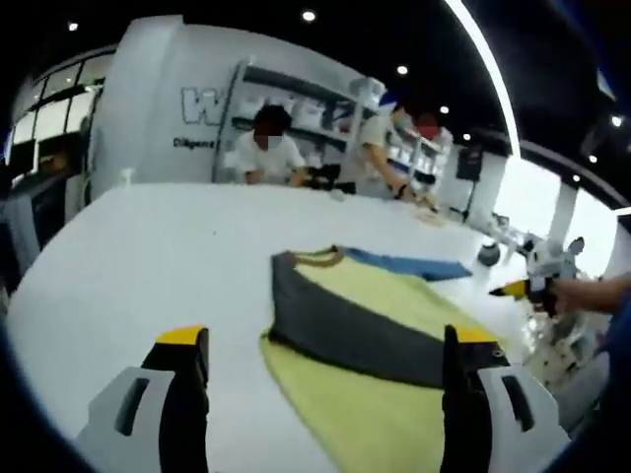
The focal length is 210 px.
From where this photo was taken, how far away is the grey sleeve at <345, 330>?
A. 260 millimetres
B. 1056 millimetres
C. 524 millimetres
A
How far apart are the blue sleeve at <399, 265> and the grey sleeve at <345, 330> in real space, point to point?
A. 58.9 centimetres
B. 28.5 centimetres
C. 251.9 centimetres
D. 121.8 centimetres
B
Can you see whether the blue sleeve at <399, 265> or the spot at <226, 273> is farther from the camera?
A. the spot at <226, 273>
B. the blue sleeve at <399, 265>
B
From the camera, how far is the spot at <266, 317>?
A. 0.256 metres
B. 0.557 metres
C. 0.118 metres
A
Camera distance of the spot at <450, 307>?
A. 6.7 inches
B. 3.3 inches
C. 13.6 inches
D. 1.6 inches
C
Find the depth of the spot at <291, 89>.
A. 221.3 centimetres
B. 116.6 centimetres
A
